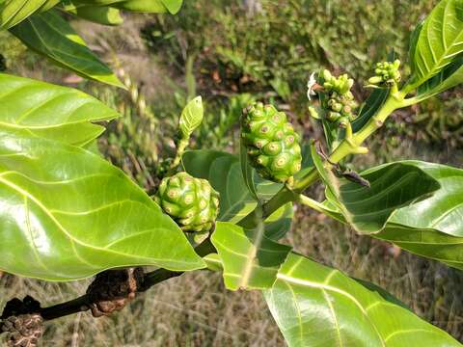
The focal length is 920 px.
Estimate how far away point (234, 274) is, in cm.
64.7
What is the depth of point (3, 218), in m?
0.622
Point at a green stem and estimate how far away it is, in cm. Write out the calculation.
Pixel: (335, 157)
Endpoints: (244, 226), (404, 97)
Apparent size = sqrt((404 - 244)^2 + (226 - 97)^2) = 206 px
Physical size ≈ 14.5 cm
Distance from the camera = focal length * physical size / apparent size = 920 * 14.5 / 206 = 64.8 cm
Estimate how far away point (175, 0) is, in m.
0.789
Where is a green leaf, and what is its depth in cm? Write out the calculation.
Pixel: (378, 195)
Endpoints: (327, 198), (440, 186)
Apparent size = sqrt((440 - 327)^2 + (198 - 186)^2) = 114 px
Physical size ≈ 7.8 cm
Distance from the camera = focal length * physical size / apparent size = 920 * 7.8 / 114 = 62.9 cm
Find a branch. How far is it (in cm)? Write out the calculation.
Pixel: (142, 288)
Endpoints: (43, 317), (213, 252)
Apparent size = sqrt((213 - 43)^2 + (317 - 252)^2) = 182 px
Physical size ≈ 14.8 cm
Distance from the camera = focal length * physical size / apparent size = 920 * 14.8 / 182 = 74.8 cm
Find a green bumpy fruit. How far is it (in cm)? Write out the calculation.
Pixel: (270, 143)
Endpoints: (253, 104), (287, 178)
Apparent size = sqrt((287 - 253)^2 + (178 - 104)^2) = 81 px
Physical size ≈ 5.9 cm
Distance from the camera = focal length * physical size / apparent size = 920 * 5.9 / 81 = 67.0 cm
